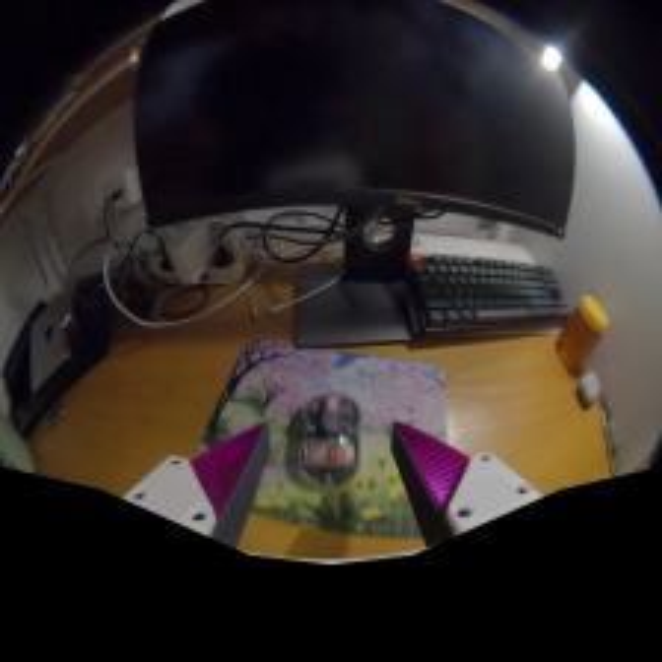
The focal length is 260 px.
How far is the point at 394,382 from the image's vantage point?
0.30 m

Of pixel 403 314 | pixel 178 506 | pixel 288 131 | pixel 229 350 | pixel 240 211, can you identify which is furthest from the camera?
pixel 403 314

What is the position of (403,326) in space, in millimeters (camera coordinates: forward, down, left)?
(352, -5, -100)

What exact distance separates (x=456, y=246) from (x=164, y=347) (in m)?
0.54

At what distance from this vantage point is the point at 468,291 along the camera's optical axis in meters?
0.34

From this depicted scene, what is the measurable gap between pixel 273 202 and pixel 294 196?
2.0 cm

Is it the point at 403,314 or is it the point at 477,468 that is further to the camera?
the point at 403,314

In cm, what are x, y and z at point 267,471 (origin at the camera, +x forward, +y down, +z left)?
(22.5, 14.1, 6.4)

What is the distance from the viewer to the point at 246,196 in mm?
211

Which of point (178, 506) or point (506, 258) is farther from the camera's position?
point (506, 258)

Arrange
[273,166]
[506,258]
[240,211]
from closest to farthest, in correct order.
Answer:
[273,166] → [240,211] → [506,258]

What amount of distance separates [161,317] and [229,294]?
0.13 meters

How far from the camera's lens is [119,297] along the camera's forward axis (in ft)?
1.37

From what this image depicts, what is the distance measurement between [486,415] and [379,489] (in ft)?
0.53

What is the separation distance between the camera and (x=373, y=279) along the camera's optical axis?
41.0 centimetres

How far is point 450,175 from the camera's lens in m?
0.20

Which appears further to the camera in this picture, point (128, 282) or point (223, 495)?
point (128, 282)

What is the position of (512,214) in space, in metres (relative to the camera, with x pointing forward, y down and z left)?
(0.229, -0.139, -0.218)

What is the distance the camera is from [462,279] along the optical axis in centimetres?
34.6

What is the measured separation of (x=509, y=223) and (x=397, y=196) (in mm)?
153

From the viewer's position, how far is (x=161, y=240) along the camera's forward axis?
0.39 metres

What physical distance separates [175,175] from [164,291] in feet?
1.01

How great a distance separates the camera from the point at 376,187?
0.706ft
